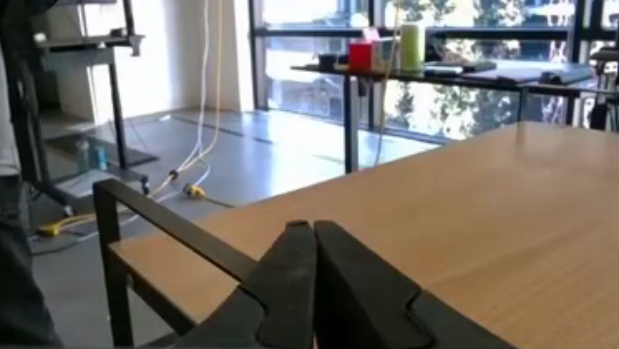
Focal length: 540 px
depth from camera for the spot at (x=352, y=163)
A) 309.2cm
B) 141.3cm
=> A) 309.2cm
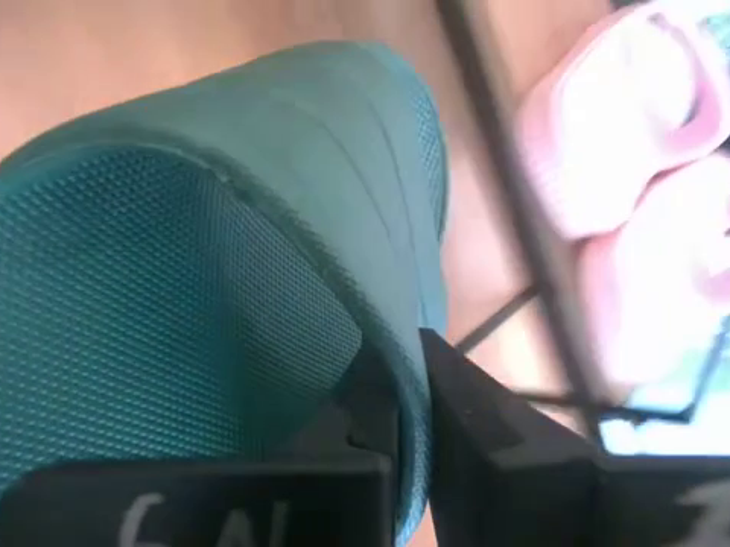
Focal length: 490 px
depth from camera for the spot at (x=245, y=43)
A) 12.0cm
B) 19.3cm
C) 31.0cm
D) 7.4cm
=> C) 31.0cm
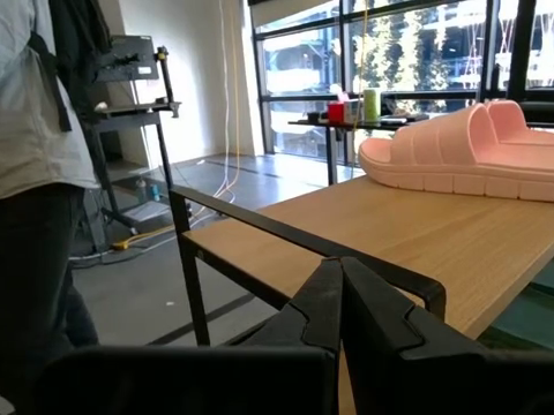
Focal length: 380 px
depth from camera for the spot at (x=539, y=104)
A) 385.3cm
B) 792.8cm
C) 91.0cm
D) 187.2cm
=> C) 91.0cm
